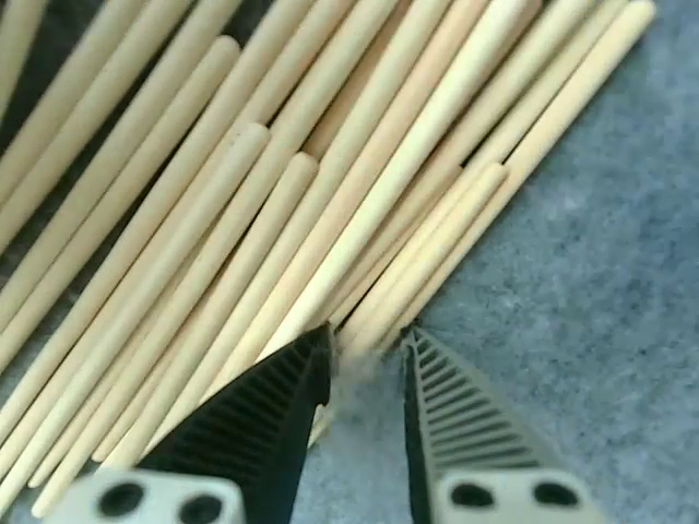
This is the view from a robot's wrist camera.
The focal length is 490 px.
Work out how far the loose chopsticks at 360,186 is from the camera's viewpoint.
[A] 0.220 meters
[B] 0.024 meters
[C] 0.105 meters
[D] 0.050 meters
C
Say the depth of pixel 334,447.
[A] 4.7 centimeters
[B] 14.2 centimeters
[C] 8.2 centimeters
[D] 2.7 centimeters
B
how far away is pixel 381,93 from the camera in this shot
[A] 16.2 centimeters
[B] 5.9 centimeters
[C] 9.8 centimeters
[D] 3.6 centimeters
C
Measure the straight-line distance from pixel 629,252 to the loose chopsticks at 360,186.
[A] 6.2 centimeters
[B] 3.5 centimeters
A
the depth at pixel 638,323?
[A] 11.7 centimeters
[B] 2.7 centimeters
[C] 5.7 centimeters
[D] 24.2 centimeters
A
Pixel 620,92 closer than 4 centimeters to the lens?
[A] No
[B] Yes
A
